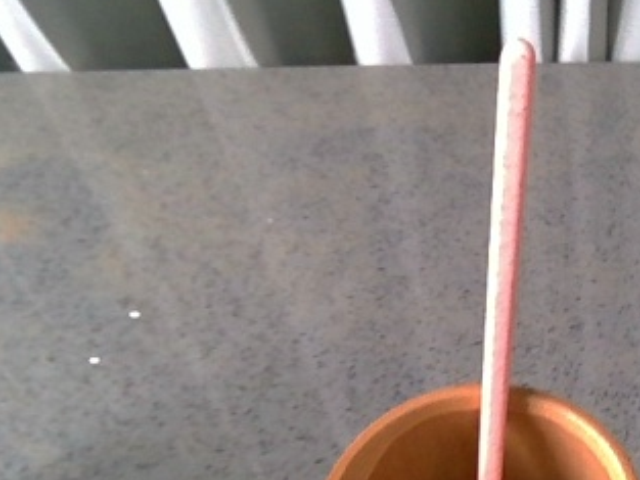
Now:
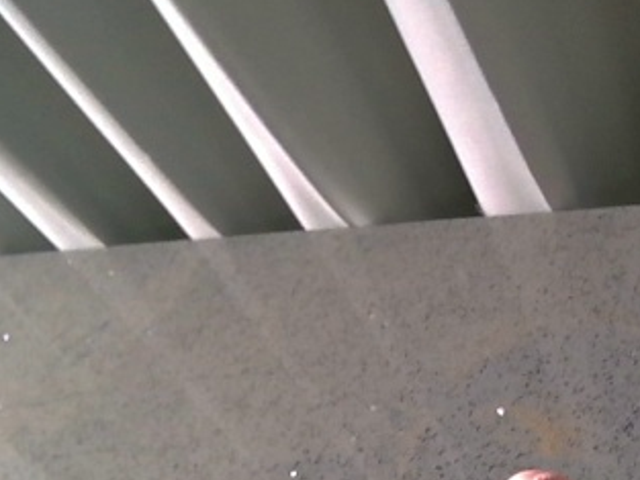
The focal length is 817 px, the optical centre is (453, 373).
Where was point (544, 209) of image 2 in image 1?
[64, 69]
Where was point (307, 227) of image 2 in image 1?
out of view
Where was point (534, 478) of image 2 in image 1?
moved
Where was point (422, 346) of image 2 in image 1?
out of view
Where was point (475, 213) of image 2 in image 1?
[10, 69]
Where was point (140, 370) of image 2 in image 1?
out of view
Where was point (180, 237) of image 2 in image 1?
out of view
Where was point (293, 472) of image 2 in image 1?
out of view
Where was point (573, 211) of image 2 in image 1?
[85, 71]
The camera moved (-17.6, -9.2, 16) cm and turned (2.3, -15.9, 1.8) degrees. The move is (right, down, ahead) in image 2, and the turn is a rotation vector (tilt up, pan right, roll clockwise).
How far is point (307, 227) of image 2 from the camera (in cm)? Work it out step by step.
Match in image 1: out of view, so can't triangulate
Estimated depth: about 59.4 cm
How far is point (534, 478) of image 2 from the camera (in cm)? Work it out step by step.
Match in image 1: it moved, so can't triangulate
Estimated depth: about 7.8 cm
